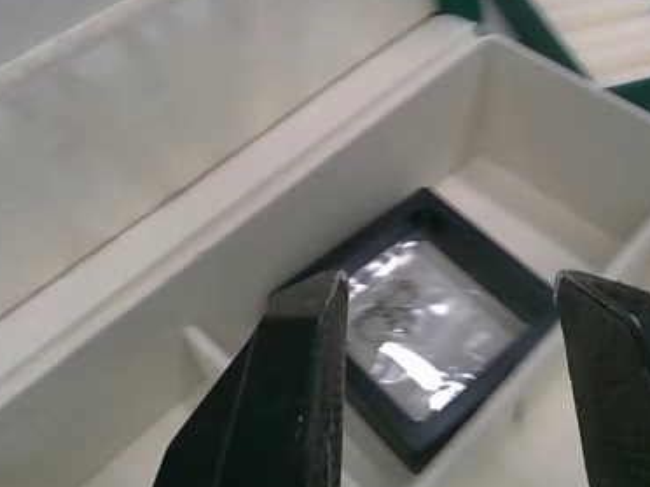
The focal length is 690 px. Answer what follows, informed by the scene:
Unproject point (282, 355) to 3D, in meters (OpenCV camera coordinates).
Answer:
(-0.005, 0.012, 0.076)

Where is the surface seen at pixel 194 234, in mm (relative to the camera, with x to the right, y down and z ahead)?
(-35, -2, 189)

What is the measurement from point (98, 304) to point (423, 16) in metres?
0.138

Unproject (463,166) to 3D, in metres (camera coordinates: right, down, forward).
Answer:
(0.053, -0.029, 0.257)

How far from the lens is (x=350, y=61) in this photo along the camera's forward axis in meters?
0.217

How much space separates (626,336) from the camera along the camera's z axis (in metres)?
0.072

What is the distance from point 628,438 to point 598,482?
0.013 m

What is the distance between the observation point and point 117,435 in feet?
0.663

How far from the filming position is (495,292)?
22.3 centimetres

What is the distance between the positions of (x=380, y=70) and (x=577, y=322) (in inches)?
5.89

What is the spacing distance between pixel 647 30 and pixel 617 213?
0.348ft

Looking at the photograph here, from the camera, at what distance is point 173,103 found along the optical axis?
0.186 metres

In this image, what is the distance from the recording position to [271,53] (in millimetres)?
198

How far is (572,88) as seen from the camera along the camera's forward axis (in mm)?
209

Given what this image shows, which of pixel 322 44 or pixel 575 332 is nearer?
pixel 575 332

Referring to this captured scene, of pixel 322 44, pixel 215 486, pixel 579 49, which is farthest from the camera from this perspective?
pixel 579 49

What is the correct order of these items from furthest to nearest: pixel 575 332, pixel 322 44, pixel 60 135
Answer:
1. pixel 322 44
2. pixel 60 135
3. pixel 575 332

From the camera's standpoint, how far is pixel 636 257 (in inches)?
7.81

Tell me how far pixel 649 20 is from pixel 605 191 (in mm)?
110

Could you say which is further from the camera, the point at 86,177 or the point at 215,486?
the point at 86,177

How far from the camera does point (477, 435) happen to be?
0.170 metres

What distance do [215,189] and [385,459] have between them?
0.092 m

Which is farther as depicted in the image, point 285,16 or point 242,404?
point 285,16
